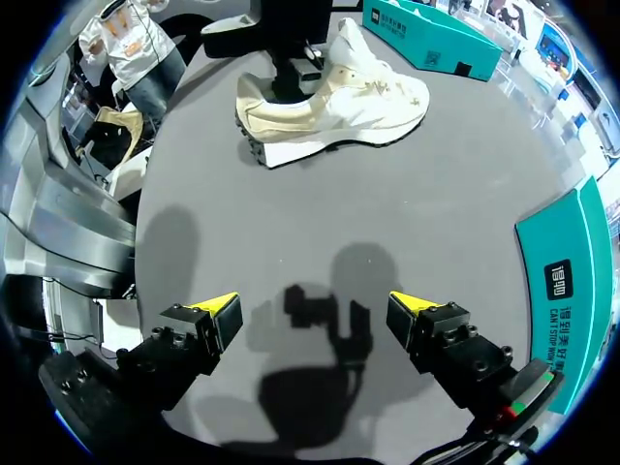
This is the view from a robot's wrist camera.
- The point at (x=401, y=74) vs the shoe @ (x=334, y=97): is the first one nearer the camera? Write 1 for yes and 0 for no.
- 0
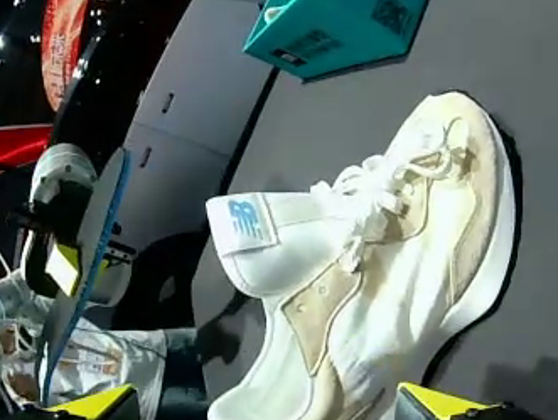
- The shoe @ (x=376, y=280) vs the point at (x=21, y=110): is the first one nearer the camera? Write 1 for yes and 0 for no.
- 1
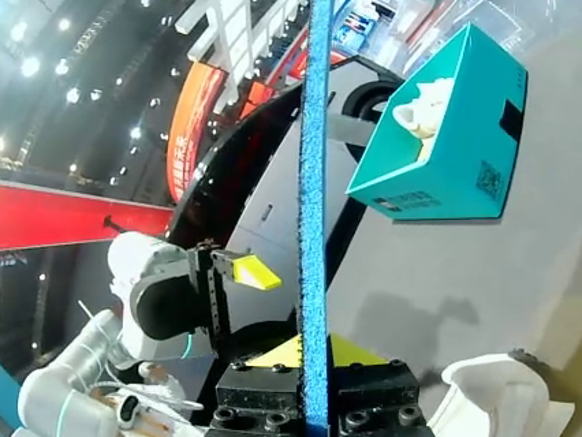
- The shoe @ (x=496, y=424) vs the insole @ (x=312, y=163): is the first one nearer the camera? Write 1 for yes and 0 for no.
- 0
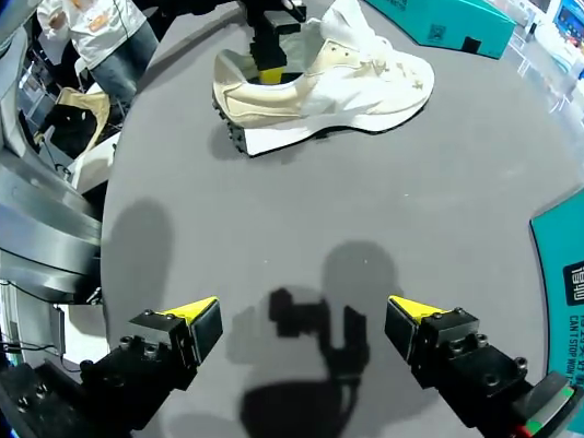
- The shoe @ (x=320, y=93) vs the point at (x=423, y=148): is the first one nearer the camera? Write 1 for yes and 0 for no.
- 1
